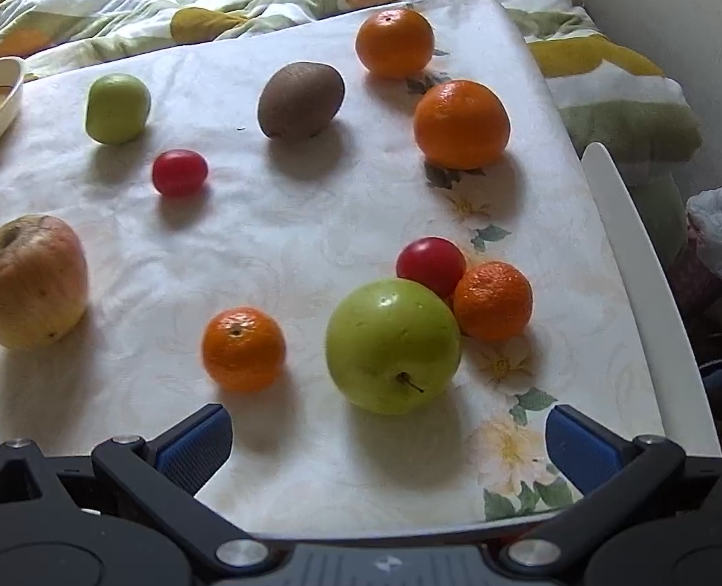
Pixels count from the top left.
Operator: Work out how far pixel (528, 311) is from the camera's viewpoint.
Robot: 0.206 m
Operator: I need to know if pixel (684, 281) is closer than 1.1 m to the camera.
Robot: yes
Operator: Along the viewing direction, how far away is pixel (6, 399)?
Robot: 0.210 m
Operator: What's the 3D distance pixel (185, 71) to pixel (684, 281)?
Robot: 0.712 m
Operator: Is it pixel (154, 382) or pixel (485, 454) that's closer to the camera?
Robot: pixel (485, 454)
